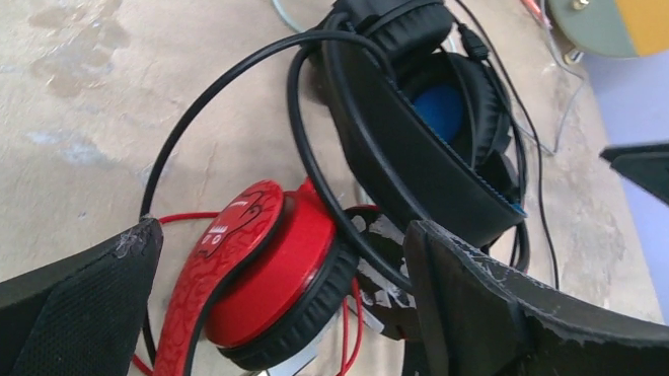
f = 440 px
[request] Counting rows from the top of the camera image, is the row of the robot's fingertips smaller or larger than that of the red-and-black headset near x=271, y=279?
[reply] Smaller
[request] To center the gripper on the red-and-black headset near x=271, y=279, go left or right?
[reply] Left
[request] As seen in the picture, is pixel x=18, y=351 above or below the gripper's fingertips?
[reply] Below
